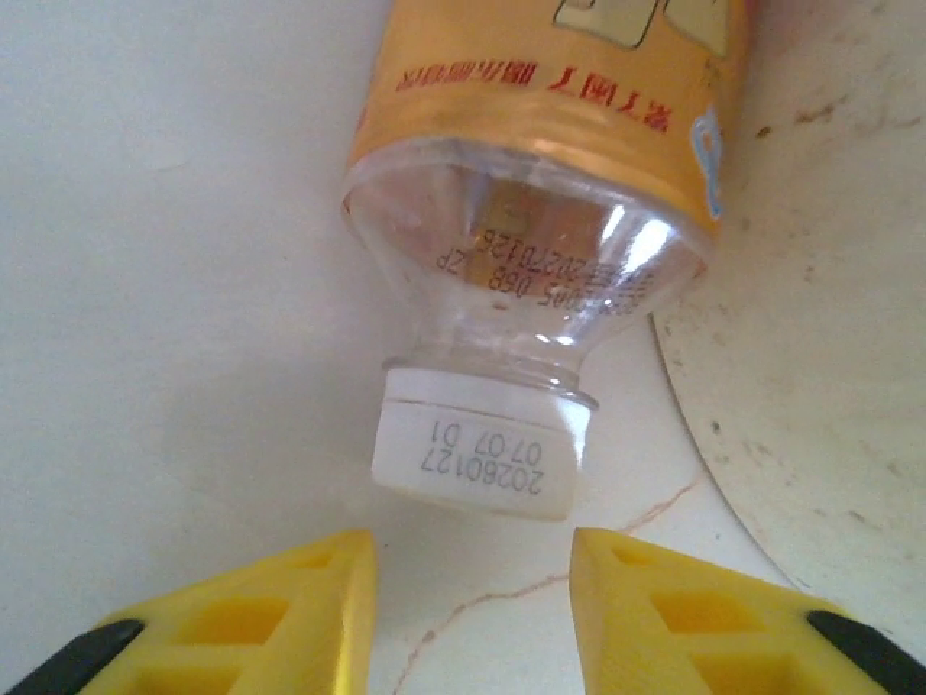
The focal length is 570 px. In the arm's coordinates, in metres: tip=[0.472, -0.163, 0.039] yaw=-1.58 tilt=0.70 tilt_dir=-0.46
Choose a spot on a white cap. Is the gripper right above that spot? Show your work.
White cap: at (482, 452)
Where the gripper would land: (443, 542)
Error right in the picture ~ -0.007 m, ignoring height (the point only appears right of the landing spot because of the viewpoint)
Error up in the picture ~ 0.017 m
Picture right, in the arm's axes = (cos(yaw), sin(yaw)) = (cos(-1.58), sin(-1.58)) = (-0.009, -1.000)
Picture up, in the arm's axes = (-sin(yaw), cos(yaw)) = (1.000, -0.009)
Move = error right * picture right + error up * picture up = -0.007 * (-0.009, -1.000) + 0.017 * (1.000, -0.009) = (0.017, 0.007) m
New position = tip + move = (0.472, -0.163) + (0.017, 0.007) = (0.489, -0.156) m
Length of the move = sqrt(0.017**2 + 0.007**2) = 0.018 m
Lined up (within 0.02 m)? 0.018 < 0.02, so yes
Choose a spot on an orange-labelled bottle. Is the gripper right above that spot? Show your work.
Orange-labelled bottle: at (541, 217)
Where the gripper would land: (443, 542)
Error right in the picture ~ -0.001 m
Error up in the picture ~ 0.046 m
Picture right, in the arm's axes = (cos(yaw), sin(yaw)) = (cos(-1.58), sin(-1.58)) = (-0.009, -1.000)
Picture up, in the arm's axes = (-sin(yaw), cos(yaw)) = (1.000, -0.009)
Move = error right * picture right + error up * picture up = -0.001 * (-0.009, -1.000) + 0.046 * (1.000, -0.009) = (0.046, 0.001) m
New position = tip + move = (0.472, -0.163) + (0.046, 0.001) = (0.518, -0.162) m
Length of the move = sqrt(0.046**2 + 0.001**2) = 0.046 m
Lined up (within 0.02 m)? 0.046 >= 0.02, so no
